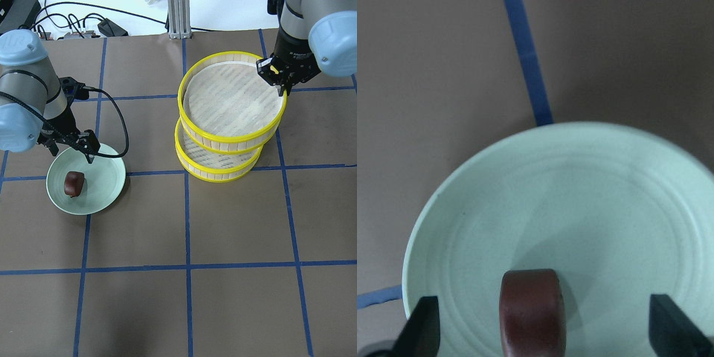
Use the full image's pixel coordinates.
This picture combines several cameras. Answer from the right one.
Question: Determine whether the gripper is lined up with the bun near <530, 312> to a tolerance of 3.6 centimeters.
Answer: yes

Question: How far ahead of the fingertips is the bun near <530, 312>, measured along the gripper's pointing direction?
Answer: ~2.7 centimeters

